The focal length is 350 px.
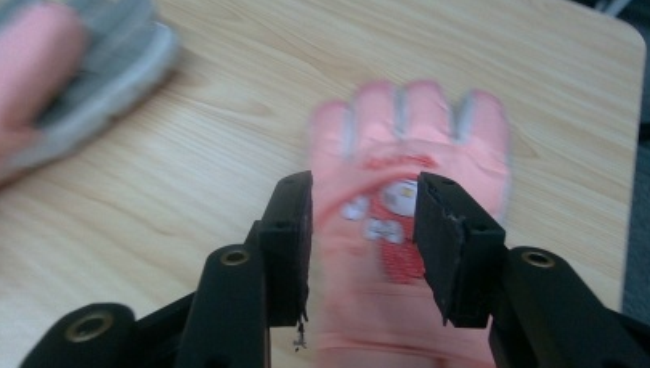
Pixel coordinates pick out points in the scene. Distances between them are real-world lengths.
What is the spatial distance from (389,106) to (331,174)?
5.0 centimetres

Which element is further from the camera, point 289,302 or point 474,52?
point 474,52

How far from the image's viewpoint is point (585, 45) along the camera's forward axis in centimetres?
28.3

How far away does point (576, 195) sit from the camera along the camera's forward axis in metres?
0.214

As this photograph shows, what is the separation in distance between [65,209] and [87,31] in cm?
9.5

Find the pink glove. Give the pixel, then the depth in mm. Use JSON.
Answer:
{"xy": [408, 155], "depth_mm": 158}

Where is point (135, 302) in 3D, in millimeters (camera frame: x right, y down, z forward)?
(-89, 56, 164)

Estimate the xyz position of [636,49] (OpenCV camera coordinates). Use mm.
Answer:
(260, -113, 287)

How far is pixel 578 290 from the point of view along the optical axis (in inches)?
2.34

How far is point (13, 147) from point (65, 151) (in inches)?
1.01

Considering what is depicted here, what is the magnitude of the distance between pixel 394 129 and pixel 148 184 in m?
0.136

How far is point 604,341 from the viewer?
0.049 metres

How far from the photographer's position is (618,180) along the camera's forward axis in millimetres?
223

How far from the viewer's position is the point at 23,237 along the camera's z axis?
0.174m

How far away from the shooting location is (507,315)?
0.222ft

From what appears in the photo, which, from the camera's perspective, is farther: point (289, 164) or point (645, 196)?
point (645, 196)

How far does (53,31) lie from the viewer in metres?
0.170
